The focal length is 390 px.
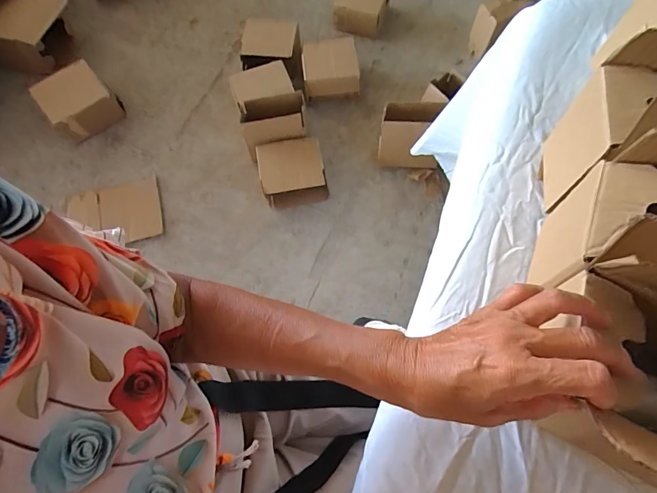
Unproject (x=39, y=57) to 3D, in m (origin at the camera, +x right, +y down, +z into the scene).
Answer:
(-1.029, -0.672, 1.392)

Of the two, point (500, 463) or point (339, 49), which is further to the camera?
point (339, 49)

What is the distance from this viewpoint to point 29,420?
0.609 feet

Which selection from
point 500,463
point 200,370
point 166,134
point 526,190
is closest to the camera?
point 500,463

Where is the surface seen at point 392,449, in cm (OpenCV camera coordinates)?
(5.8, 18.5, 35.6)

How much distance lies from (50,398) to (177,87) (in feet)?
4.358

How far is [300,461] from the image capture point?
1.545 ft

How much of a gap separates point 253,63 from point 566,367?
1.296 m

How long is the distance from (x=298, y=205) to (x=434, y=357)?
92.4cm

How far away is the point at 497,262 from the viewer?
16.06 inches

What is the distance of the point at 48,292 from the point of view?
22.5 centimetres

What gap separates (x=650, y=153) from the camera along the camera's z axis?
0.284 metres

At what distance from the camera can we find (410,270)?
3.504 feet

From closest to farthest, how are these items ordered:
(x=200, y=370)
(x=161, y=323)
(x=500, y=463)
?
(x=161, y=323)
(x=500, y=463)
(x=200, y=370)

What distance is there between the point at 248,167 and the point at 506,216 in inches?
38.82

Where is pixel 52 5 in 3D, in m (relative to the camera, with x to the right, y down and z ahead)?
(-0.965, -0.844, 1.368)

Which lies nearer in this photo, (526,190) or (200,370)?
(200,370)

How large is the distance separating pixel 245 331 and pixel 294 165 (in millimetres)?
842

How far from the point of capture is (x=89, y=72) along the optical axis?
4.155 feet

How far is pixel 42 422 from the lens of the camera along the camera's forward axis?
19.1 cm

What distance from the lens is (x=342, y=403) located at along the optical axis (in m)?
0.484

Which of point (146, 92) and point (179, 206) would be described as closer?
point (179, 206)

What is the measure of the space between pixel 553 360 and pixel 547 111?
0.378m
